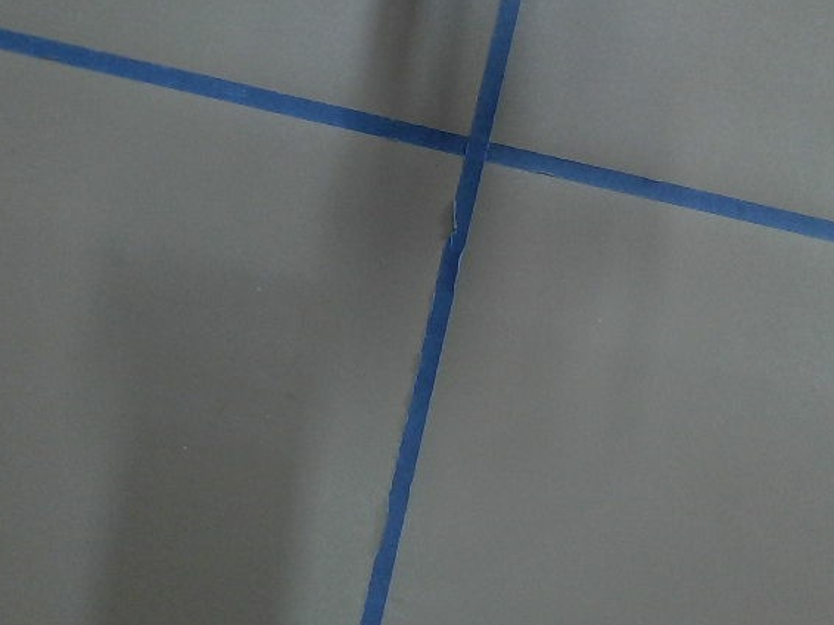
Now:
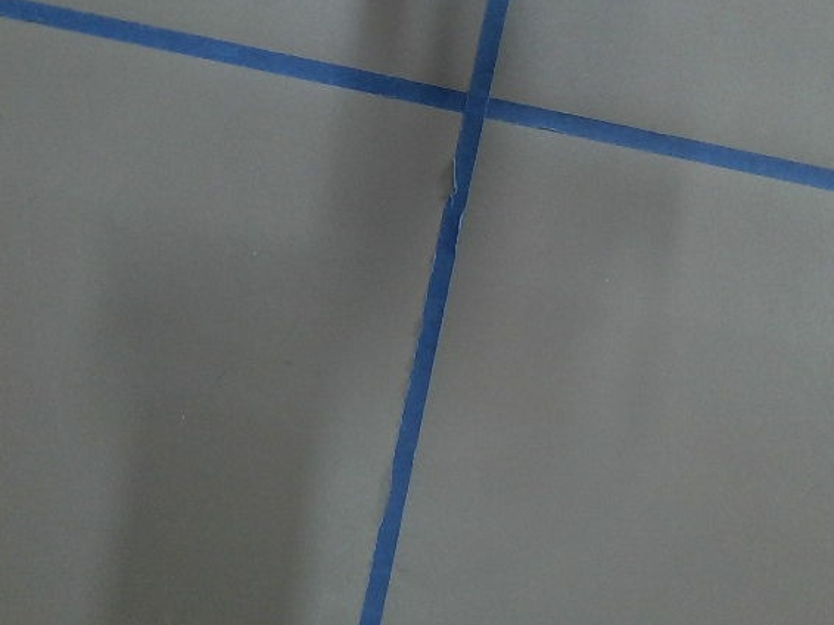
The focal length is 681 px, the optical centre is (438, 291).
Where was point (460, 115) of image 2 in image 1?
[461, 158]
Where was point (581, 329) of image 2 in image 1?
[574, 367]
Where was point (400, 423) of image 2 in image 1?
[397, 456]
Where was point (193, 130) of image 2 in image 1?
[202, 167]
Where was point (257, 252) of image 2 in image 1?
[261, 287]
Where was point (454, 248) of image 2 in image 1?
[453, 286]
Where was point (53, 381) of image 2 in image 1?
[57, 409]
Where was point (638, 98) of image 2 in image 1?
[632, 145]
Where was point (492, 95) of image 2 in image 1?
[492, 139]
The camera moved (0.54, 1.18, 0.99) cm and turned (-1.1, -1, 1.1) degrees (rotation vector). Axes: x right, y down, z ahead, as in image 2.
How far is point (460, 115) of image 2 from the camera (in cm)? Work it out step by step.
In image 1: (461, 158)
Lens distortion: small
Without the rotation = (461, 158) rotated by (1.1, 1, -1.1) degrees = (470, 144)
Shift in y = 144 - 115 = 29 px
Pixels from centre = 144 - 291 = -147 px
Depth = (focal length * move down - pixels from centre * move ahead) / shift = (681 * 1.18 - (-147) * 0.99) / 29 = (803.58 - (-145.53)) / 29 = 949.11 / 29 = 32.7 cm
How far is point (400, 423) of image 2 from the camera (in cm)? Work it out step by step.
In image 1: (397, 456)
Lens distortion: small
Without the rotation = (397, 456) rotated by (1.1, 1, -1.1) degrees = (412, 443)
Shift in y = 443 - 423 = 20 px
Pixels from centre = 443 - 291 = 152 px
Depth = (focal length * move down - pixels from centre * move ahead) / shift = (681 * 1.18 - 152 * 0.99) / 20 = (803.58 - 150.48) / 20 = 653.1 / 20 = 32.7 cm
